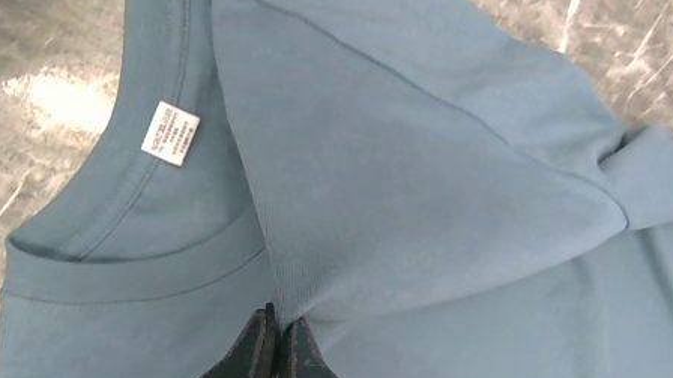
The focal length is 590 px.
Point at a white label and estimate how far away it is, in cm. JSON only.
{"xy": [170, 132], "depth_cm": 28.5}
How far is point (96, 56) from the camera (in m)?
0.271
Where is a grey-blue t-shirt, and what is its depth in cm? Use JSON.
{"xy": [514, 266], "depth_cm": 30.6}
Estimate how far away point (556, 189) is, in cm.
32.4
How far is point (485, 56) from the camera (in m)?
0.326
